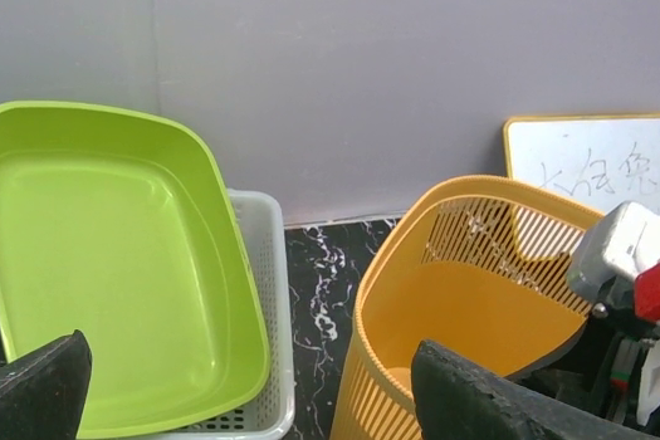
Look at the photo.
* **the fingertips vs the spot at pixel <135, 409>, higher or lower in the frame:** higher
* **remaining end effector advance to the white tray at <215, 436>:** 13.6 cm
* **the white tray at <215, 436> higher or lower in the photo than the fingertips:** lower
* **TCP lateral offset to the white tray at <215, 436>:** left: 3.7 cm
